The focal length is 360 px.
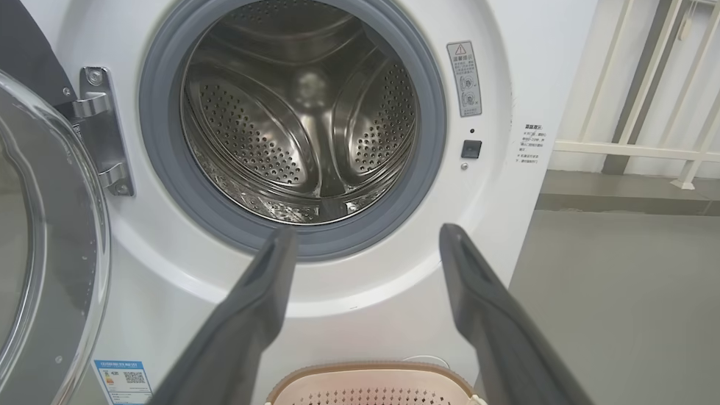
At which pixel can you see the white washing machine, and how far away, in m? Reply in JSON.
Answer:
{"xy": [544, 31], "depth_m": 0.351}

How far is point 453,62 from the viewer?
1.228 feet

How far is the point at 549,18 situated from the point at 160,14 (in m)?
0.384

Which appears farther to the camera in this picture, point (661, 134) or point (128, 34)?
point (661, 134)

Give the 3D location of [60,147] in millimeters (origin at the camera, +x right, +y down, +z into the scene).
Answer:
(-195, -36, 230)

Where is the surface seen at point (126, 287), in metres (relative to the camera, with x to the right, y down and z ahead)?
(-0.291, 0.106, 0.455)

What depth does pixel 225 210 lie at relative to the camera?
46.5 centimetres

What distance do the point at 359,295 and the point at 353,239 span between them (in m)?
0.090

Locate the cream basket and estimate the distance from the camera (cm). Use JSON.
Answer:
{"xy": [374, 384], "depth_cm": 54.2}

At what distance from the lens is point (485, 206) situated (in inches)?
17.60

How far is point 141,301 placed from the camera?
46.8 cm

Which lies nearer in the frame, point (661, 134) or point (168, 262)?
point (168, 262)

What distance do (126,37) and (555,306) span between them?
97.8 centimetres

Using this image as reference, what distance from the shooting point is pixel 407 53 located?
361 millimetres

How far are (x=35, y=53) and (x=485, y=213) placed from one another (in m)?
0.470

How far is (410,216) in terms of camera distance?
0.469m

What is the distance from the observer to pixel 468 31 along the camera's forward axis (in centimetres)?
35.9

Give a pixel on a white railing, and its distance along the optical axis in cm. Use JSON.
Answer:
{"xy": [690, 156], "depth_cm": 145.3}

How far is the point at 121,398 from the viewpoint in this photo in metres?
0.557

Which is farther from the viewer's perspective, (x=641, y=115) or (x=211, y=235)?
(x=641, y=115)
